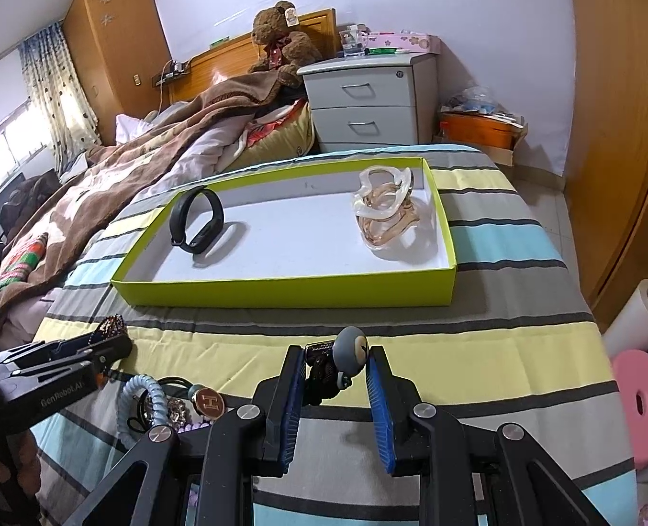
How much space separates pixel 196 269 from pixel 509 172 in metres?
1.17

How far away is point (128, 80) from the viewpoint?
4.828 ft

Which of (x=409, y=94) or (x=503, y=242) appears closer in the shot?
(x=503, y=242)

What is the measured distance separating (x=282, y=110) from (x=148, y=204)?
77.9 centimetres

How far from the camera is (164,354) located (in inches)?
7.38

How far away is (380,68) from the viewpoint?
76.1 cm

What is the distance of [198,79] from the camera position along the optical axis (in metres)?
1.59

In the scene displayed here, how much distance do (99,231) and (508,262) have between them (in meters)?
0.75

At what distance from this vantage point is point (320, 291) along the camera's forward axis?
175 millimetres

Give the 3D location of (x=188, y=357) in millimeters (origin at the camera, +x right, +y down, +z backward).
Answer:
(-95, 65, -182)

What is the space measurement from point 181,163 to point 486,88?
119.6 cm

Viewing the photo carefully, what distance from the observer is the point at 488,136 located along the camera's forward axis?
921mm

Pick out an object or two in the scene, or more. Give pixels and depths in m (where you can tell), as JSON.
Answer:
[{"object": "black wristband", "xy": [195, 224]}, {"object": "grey ball charm", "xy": [349, 348], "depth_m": 0.109}, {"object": "paper roll", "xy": [636, 315]}, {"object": "green-walled tray", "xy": [286, 291], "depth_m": 0.180}, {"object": "clear amber hair clip", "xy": [385, 207]}]

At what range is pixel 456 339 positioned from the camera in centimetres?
15.3

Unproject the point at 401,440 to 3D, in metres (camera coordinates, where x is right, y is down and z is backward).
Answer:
(0.021, 0.047, -0.067)

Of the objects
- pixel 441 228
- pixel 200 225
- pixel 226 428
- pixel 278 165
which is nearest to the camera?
pixel 226 428

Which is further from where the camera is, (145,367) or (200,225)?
(200,225)

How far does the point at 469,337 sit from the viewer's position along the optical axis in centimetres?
15.2
